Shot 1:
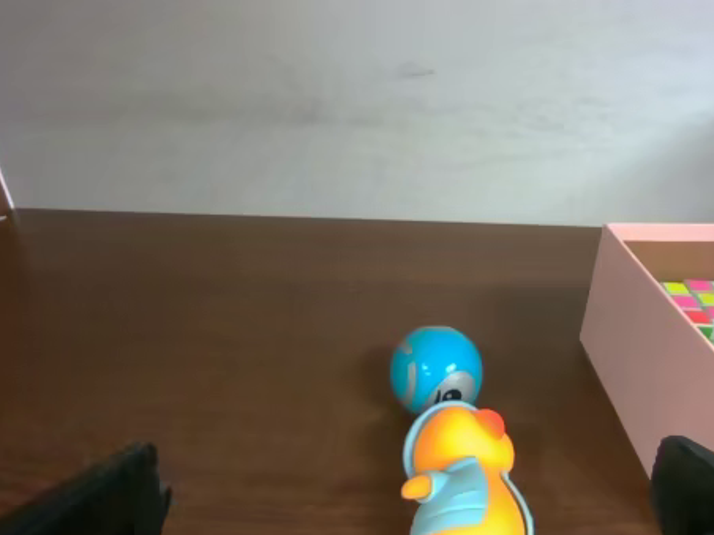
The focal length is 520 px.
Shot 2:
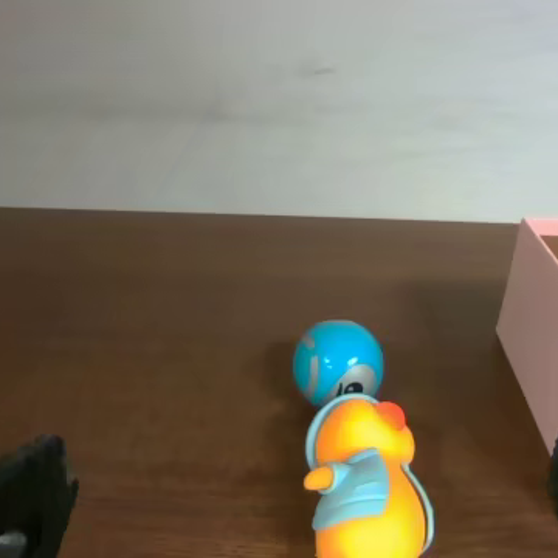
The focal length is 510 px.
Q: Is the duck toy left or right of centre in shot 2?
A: Right
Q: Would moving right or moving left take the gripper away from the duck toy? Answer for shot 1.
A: Left
